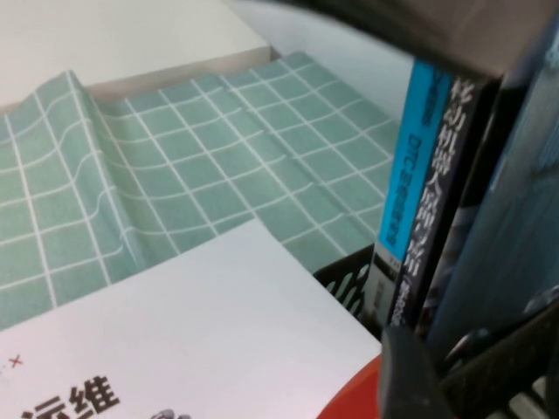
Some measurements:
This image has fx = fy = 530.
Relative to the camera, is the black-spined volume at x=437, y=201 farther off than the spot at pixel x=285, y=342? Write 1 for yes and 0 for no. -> 0
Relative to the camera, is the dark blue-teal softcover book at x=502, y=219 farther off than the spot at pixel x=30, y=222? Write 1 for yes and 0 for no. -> 0
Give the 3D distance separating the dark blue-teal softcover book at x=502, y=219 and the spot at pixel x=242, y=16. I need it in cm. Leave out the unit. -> 64.4
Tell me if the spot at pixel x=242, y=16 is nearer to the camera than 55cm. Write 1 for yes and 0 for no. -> 0
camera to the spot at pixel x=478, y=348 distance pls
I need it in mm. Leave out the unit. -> 276
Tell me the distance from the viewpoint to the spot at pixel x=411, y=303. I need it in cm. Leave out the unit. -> 25.3
